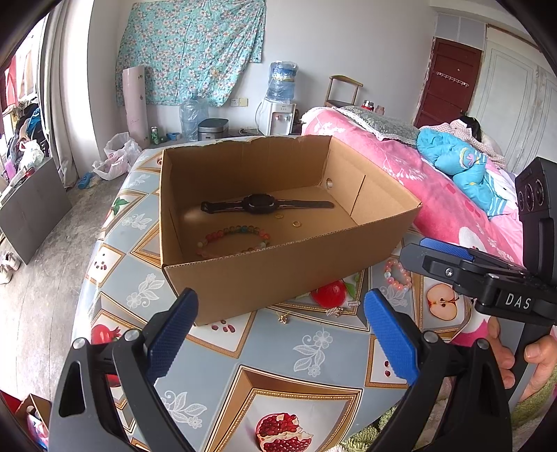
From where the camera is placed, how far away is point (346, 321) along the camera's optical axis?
23.5 cm

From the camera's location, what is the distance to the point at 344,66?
1657 mm

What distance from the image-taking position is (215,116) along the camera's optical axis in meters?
1.790

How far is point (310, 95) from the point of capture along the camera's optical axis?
185.9cm

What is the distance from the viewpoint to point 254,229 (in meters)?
0.313

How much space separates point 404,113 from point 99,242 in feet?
10.538

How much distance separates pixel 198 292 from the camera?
161mm

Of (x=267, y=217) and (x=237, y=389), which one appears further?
(x=267, y=217)

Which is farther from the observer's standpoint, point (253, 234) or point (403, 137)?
point (403, 137)

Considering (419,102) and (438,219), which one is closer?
(438,219)

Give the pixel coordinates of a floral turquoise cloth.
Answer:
(189, 48)

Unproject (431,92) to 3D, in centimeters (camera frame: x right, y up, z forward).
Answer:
(204.6, 189.8, 182.5)

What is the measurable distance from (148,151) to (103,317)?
0.502m

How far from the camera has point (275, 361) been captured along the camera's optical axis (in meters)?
0.194

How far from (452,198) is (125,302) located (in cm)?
77.5

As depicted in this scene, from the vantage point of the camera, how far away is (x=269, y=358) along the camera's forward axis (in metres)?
0.195

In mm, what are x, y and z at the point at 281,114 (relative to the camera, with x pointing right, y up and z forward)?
(24, 1103, 1749)

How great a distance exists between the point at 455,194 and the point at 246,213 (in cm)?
63.5
